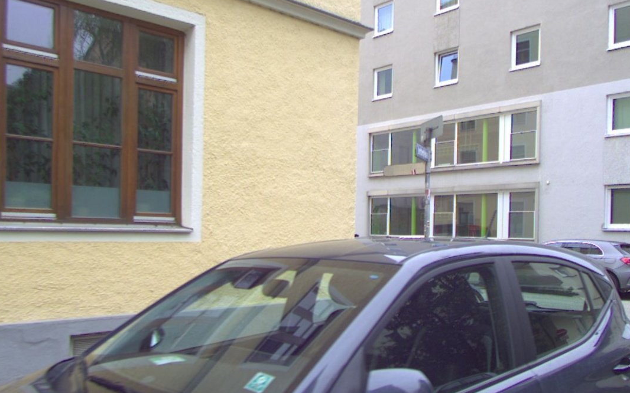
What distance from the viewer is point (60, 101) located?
5189 millimetres

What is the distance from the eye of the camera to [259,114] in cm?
643

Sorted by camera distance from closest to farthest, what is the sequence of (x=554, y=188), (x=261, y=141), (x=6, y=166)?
1. (x=6, y=166)
2. (x=261, y=141)
3. (x=554, y=188)

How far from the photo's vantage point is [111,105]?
19.2ft

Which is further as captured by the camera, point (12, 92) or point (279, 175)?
point (279, 175)

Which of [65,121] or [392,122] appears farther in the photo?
[392,122]

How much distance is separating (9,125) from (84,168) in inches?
32.2

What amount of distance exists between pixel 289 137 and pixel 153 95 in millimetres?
1568

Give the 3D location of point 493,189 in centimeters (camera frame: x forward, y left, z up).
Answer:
(2175, -657, 23)

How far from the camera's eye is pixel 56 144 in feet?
16.9

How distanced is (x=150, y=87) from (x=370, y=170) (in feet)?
69.0

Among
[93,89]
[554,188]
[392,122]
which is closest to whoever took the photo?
[93,89]

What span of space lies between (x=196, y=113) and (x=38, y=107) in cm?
146

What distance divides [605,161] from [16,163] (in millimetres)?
18014

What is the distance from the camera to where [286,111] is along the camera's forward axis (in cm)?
667

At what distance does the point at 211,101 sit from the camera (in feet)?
19.9

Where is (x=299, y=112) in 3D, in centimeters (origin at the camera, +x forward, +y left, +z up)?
(679, 19, 92)

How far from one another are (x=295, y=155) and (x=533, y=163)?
626 inches

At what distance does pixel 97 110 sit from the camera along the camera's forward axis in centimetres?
588

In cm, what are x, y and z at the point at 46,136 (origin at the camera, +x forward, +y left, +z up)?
(517, 236, 51)

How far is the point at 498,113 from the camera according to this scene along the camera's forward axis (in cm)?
2179

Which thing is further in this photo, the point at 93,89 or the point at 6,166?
the point at 93,89

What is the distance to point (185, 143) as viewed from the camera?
6.00 metres
